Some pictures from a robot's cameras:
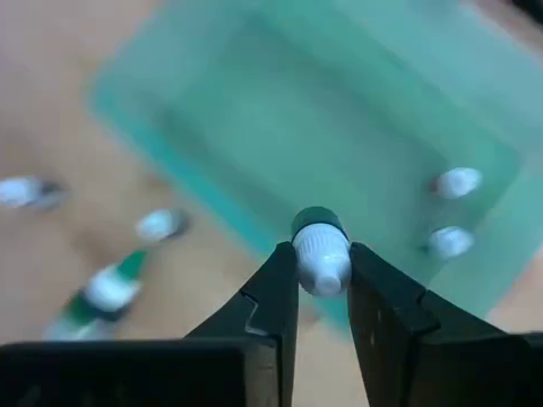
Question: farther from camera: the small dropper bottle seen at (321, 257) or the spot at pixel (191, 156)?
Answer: The spot at pixel (191, 156)

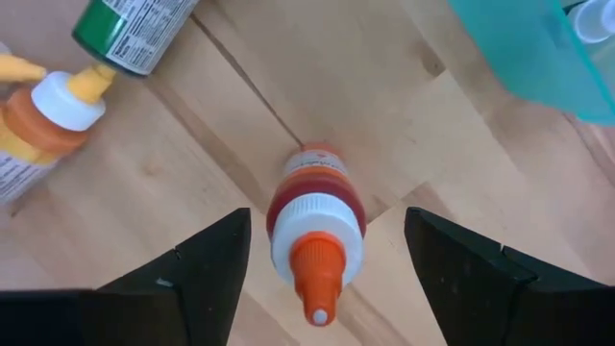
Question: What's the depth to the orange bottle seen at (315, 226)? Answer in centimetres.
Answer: Approximately 9.7cm

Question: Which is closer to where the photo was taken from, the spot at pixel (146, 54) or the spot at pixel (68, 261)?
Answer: The spot at pixel (146, 54)

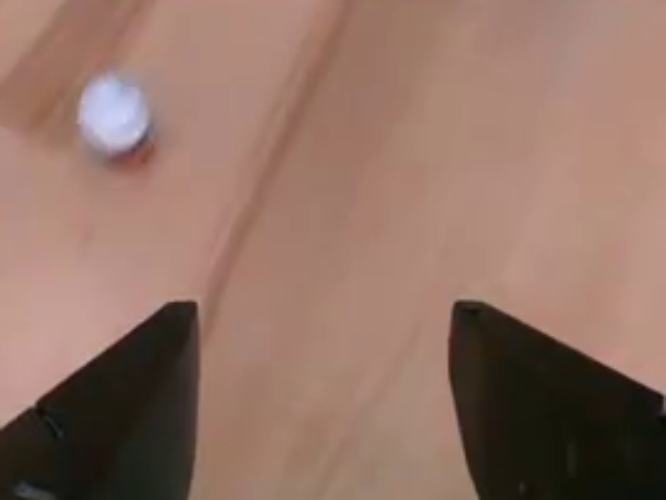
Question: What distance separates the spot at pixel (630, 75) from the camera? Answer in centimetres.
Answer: Approximately 26.4cm

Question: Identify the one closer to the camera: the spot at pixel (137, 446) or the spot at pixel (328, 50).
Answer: The spot at pixel (137, 446)

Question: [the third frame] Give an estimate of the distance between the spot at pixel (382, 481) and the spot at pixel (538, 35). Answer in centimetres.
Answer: Approximately 14.6cm

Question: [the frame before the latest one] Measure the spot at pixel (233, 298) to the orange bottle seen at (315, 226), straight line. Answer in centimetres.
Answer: Approximately 3.1cm

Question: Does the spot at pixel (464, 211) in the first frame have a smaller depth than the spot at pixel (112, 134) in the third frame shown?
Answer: Nope

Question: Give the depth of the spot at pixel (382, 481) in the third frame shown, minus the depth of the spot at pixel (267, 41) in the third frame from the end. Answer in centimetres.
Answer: -4.6cm

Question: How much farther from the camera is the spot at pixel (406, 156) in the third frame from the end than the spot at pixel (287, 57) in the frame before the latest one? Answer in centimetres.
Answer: 9.7cm

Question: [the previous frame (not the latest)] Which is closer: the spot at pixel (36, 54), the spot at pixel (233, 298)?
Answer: The spot at pixel (233, 298)

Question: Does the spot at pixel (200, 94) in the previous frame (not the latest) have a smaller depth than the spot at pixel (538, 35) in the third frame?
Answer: Yep

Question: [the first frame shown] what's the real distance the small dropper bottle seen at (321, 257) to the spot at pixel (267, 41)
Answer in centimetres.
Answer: Approximately 23.0cm

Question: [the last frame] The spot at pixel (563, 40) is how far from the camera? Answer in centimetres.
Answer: Approximately 26.2cm

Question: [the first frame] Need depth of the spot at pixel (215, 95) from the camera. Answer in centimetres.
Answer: Approximately 28.1cm

